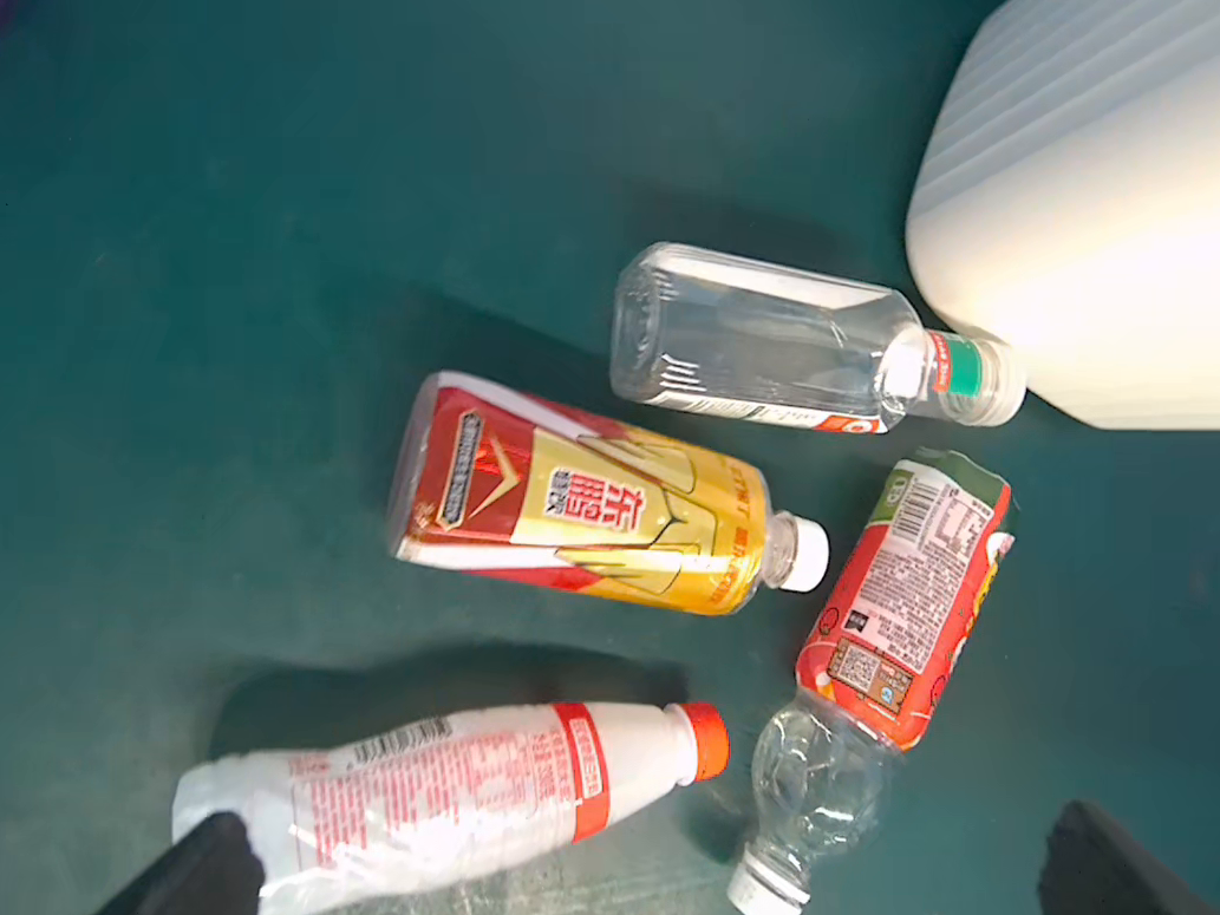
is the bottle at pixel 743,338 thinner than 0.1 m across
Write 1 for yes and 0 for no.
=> 1
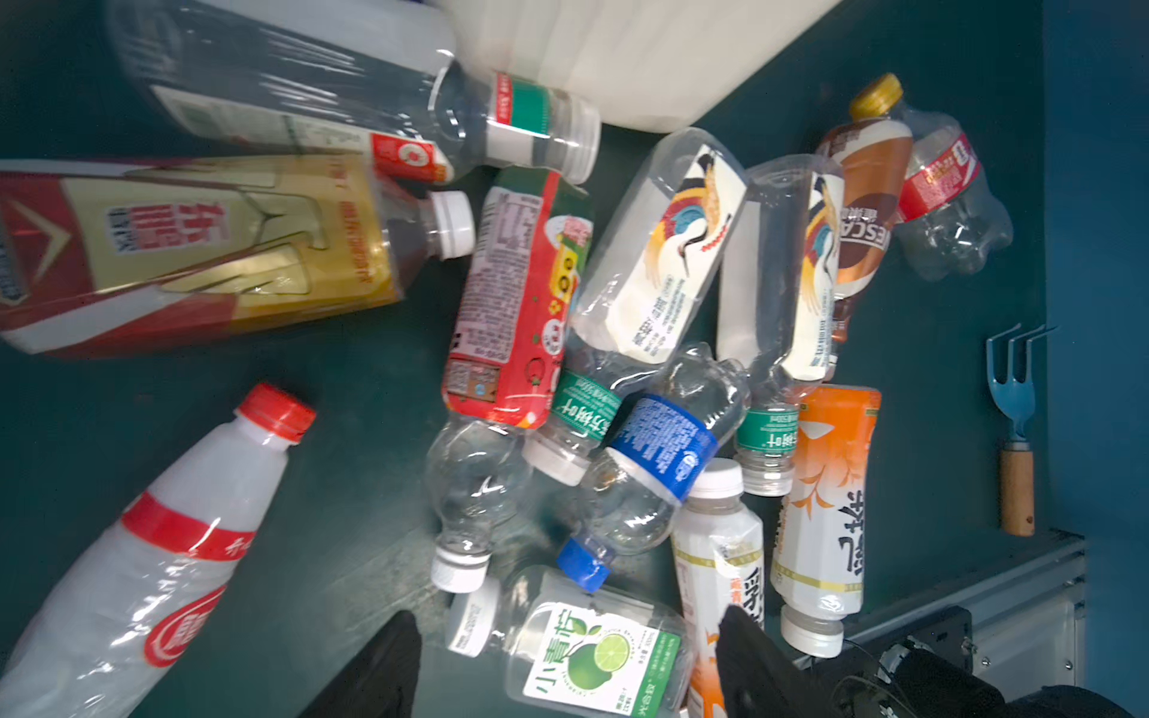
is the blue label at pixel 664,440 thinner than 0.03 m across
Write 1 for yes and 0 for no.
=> 0
